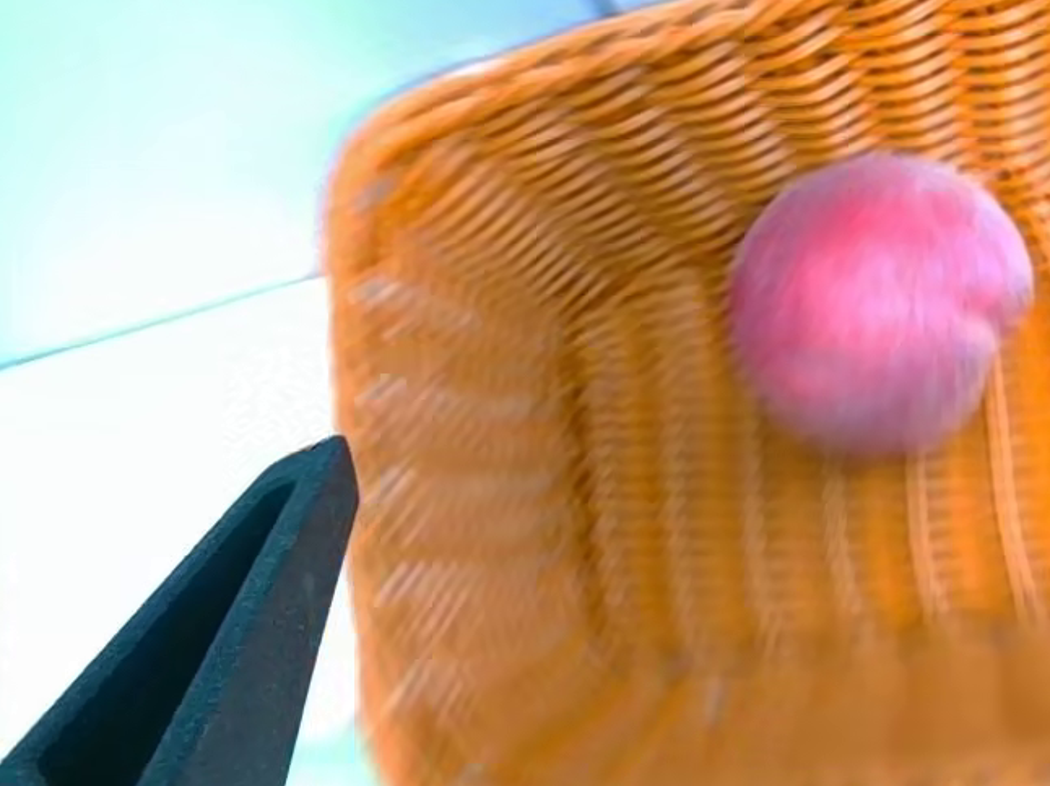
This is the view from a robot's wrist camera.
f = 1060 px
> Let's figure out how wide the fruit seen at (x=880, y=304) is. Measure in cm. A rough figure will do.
7 cm.
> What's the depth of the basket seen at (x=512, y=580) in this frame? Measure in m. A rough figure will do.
0.30 m.
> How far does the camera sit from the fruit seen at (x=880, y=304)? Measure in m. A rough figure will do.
0.24 m.
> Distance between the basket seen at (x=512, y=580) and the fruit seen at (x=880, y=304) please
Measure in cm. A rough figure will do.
13 cm.
